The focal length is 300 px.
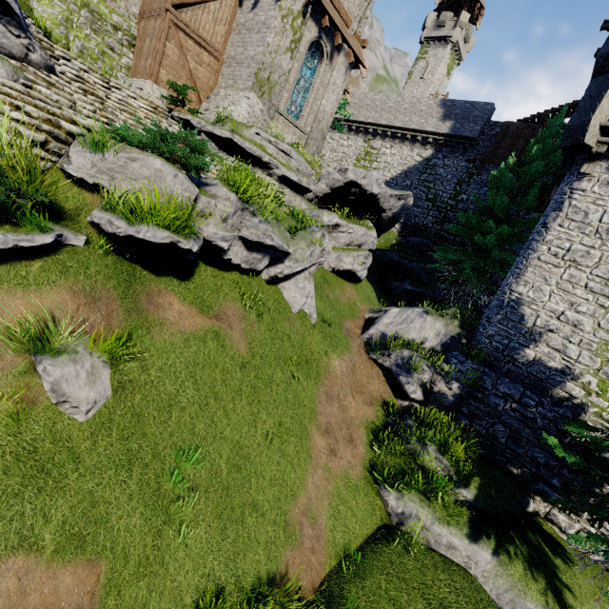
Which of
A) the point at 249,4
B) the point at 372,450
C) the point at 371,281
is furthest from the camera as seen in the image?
the point at 371,281

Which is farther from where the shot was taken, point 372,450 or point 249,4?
point 249,4

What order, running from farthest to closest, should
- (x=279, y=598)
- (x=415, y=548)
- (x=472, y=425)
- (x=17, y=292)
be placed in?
(x=472, y=425), (x=415, y=548), (x=279, y=598), (x=17, y=292)

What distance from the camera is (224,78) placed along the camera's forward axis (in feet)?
51.6

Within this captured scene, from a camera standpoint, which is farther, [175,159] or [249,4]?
[249,4]

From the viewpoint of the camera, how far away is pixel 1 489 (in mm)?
3750

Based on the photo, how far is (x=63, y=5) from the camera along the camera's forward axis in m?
12.7

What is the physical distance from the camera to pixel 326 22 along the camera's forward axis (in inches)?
583

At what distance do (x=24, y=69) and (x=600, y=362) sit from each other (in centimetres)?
1890

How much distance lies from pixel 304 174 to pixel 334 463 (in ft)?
44.9

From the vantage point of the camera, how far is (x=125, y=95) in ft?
38.5

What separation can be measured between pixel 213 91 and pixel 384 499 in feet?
62.9

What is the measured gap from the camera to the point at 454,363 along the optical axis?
1100 cm

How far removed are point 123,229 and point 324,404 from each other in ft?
22.7

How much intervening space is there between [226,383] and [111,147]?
5.26 meters

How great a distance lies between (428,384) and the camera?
11.3 metres

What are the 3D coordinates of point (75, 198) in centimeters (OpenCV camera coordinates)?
(-426, -198, 567)

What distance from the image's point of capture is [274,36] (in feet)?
45.9

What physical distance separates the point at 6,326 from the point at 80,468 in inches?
89.0

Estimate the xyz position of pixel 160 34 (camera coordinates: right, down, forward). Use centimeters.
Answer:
(-639, -1195, 1349)

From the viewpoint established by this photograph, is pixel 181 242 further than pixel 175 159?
No

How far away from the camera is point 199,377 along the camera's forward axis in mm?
6480

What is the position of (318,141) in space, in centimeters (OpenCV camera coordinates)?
(83, -986, 1841)
